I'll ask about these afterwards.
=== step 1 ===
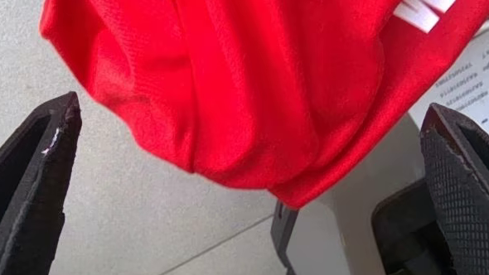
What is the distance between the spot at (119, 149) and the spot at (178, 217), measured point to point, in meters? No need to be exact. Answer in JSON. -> {"answer_m": 0.15}
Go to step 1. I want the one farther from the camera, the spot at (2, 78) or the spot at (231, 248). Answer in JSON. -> {"answer": "spot at (231, 248)"}
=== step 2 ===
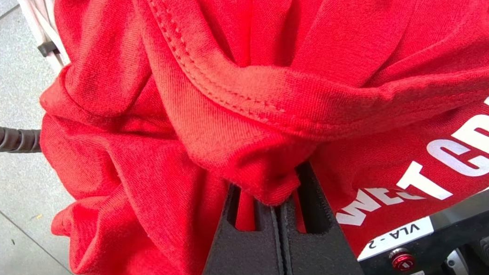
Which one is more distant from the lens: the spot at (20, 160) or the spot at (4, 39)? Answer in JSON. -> {"answer": "spot at (20, 160)"}
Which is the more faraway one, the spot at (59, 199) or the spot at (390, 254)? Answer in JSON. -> {"answer": "spot at (59, 199)"}
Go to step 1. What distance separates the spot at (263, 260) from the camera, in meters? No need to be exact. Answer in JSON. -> {"answer_m": 0.87}
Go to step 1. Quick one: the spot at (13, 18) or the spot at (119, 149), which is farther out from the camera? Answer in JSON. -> {"answer": "spot at (119, 149)"}
